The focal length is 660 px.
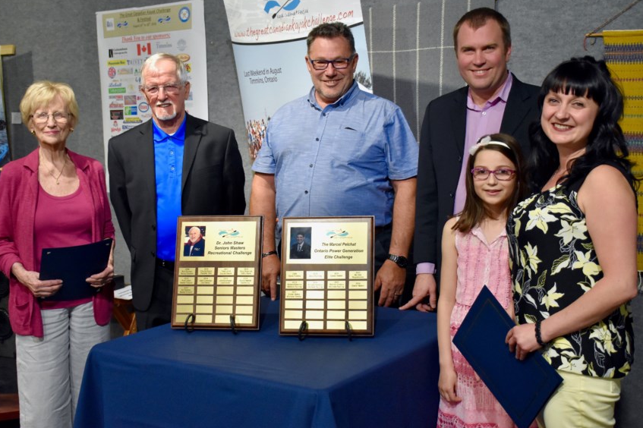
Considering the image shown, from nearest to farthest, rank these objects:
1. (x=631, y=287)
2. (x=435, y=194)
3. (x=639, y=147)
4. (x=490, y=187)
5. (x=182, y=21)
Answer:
(x=631, y=287) → (x=490, y=187) → (x=435, y=194) → (x=639, y=147) → (x=182, y=21)

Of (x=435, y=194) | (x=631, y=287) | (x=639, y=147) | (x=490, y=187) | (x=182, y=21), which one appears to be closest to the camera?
(x=631, y=287)

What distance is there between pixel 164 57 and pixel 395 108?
877 millimetres

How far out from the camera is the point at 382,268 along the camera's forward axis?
2.17m

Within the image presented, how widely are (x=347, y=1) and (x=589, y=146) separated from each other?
1886mm

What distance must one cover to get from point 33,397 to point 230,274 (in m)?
1.20

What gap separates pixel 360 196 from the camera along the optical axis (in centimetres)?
228

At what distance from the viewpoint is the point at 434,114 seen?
87.7 inches

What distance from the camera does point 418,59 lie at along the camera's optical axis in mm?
3133

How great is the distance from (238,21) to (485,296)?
7.98ft

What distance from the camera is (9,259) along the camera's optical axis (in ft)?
7.86

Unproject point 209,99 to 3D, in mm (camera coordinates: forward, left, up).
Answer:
(3979, 677, 693)

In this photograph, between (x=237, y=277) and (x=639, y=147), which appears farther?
(x=639, y=147)

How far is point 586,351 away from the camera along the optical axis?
1428 millimetres

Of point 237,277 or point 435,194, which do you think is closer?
point 237,277

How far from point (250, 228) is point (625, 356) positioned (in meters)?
0.96

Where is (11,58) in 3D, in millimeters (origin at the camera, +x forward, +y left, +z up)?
(4660, 2198, 1104)

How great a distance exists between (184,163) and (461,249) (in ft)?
3.88

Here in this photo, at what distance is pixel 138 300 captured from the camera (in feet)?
8.17

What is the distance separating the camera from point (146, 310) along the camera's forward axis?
250 cm

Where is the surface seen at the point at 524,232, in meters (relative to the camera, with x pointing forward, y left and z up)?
(1.53, -0.47, -0.04)

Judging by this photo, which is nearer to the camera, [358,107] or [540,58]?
[358,107]

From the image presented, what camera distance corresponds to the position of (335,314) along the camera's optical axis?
169 centimetres
